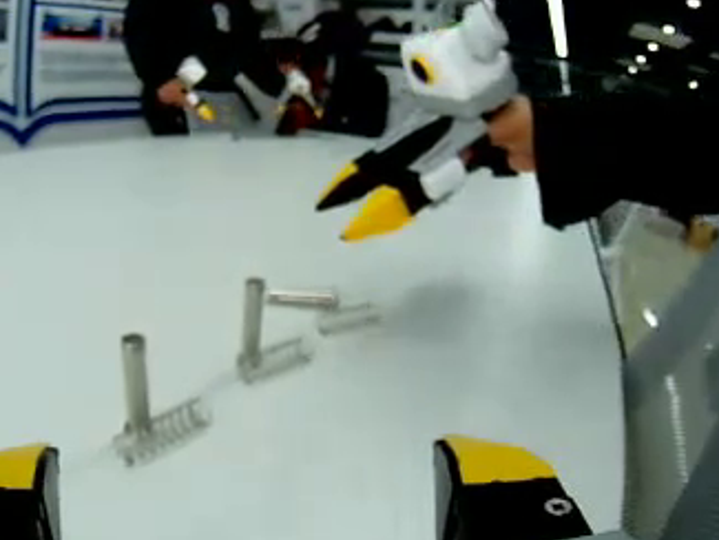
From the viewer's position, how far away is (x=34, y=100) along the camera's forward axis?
1721 mm

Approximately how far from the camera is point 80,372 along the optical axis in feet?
0.789

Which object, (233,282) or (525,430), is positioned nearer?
(525,430)

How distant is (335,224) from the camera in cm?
61.4

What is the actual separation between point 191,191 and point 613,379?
0.621 metres

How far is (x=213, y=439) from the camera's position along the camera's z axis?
0.222 metres

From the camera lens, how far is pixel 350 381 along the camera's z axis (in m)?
0.294

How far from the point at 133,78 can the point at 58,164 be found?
5.945 ft

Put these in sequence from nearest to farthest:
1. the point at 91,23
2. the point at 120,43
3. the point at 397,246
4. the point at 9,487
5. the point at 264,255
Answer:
the point at 9,487, the point at 264,255, the point at 397,246, the point at 91,23, the point at 120,43

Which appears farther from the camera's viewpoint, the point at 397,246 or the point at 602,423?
the point at 397,246

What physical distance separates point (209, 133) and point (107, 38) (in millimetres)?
1253

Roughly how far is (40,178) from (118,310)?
517mm

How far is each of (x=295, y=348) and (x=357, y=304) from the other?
0.097m

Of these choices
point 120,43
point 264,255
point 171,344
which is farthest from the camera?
point 120,43

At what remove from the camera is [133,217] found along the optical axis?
1.705ft

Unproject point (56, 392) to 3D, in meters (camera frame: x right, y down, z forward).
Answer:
(-0.165, 0.074, 0.218)

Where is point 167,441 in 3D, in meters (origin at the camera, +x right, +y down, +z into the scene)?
(-0.091, 0.088, 0.209)

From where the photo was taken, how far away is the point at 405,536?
186mm

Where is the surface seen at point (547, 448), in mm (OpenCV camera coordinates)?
(119, 106, 255)

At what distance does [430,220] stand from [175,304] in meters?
0.444

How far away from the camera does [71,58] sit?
1.824m

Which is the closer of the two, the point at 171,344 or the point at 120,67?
the point at 171,344

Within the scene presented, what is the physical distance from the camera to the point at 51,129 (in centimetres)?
186.8
